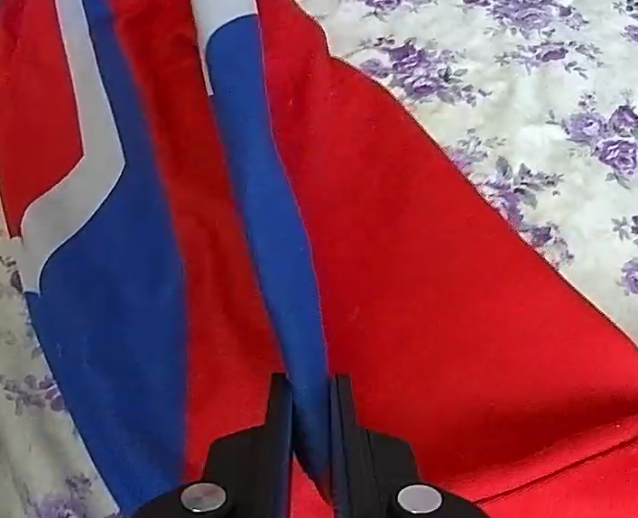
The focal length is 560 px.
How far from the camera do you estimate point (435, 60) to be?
27.0 centimetres

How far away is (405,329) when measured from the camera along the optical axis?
0.19m

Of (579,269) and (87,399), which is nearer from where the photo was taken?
(87,399)

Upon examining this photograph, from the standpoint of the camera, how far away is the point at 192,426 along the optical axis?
0.599 feet

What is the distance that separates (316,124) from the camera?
0.23 meters

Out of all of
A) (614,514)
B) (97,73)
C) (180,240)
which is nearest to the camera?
(614,514)

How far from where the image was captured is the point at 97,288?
0.21 metres

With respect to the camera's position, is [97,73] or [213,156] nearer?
[213,156]

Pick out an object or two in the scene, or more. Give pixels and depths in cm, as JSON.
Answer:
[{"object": "flowered bedspread", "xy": [624, 86], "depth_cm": 25.4}]

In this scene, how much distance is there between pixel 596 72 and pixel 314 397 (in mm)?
243

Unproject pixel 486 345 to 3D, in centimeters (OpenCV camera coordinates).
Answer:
(5.8, 3.0, 18.5)

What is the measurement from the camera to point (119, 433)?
18.2cm

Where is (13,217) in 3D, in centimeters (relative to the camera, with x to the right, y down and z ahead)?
(-14.3, -1.9, 23.2)

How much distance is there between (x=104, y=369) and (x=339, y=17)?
22.5 centimetres

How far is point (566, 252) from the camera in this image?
8.35 inches

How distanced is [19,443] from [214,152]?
5.68 inches

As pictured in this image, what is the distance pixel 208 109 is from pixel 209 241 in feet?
0.23

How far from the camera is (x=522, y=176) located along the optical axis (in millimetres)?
230
